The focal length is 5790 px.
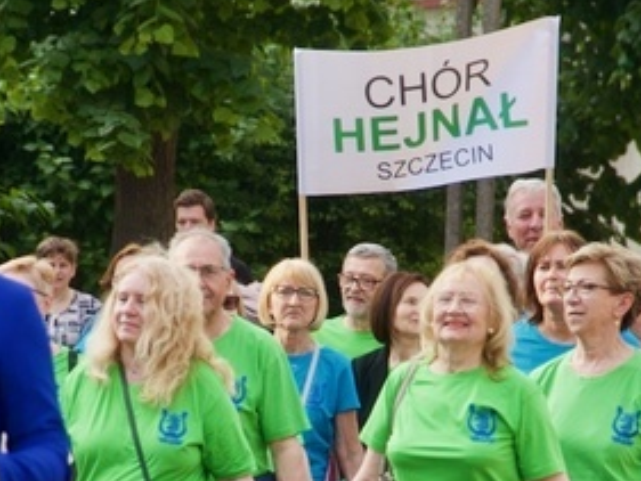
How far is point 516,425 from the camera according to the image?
16.4m

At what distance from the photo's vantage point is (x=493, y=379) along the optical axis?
16.5 m

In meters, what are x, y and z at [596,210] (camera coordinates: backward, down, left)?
(-58.60, -0.30, -2.79)

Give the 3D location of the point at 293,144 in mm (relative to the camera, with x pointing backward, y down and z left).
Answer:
(-55594, -920, 263)

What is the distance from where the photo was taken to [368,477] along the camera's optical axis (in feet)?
54.6

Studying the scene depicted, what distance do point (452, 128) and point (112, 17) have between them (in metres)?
10.4

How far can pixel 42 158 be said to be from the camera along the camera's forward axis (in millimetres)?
50728

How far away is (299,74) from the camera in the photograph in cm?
3027

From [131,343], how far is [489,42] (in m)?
12.2

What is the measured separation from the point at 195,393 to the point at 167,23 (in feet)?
70.3

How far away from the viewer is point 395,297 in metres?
23.2

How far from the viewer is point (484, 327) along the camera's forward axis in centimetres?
1645

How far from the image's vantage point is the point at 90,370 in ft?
61.0

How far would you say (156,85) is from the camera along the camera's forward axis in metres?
40.5

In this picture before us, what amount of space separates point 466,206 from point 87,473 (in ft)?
129

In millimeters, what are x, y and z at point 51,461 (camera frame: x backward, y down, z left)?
(-11322, 433, 527)
